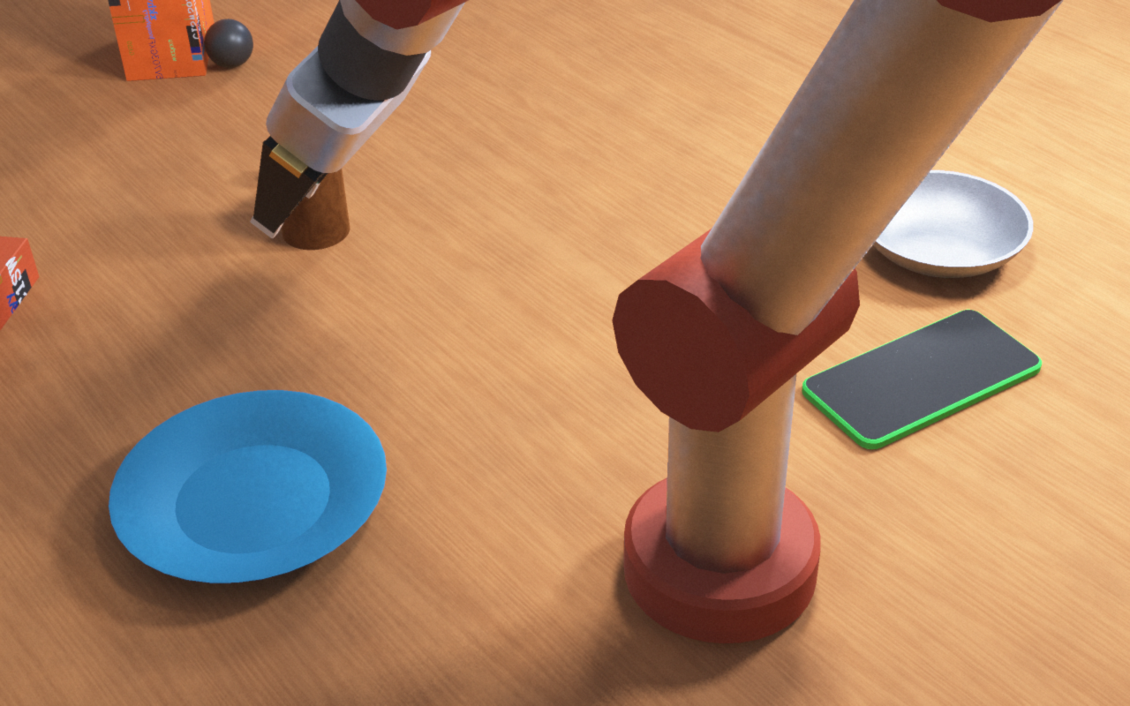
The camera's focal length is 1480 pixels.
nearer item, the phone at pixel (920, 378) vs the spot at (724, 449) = The spot at (724, 449).
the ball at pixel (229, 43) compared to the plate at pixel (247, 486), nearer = The plate.
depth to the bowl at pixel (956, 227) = 1.103 metres.
